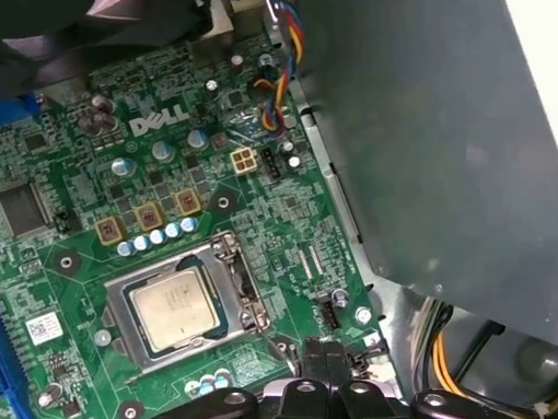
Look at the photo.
- How far back from the lens is the cpu at [176, 310] (inches)? Digits only.
= 7.8
- How far back from the lens is the green motherboard at [77, 225] (inches)? Digits only.
= 7.9
- How far back from the lens is the surface at [197, 367] (inches)? Digits only.
= 8.1
- How far back from the lens is the surface at [260, 216] (inches)? Digits only.
= 8.3
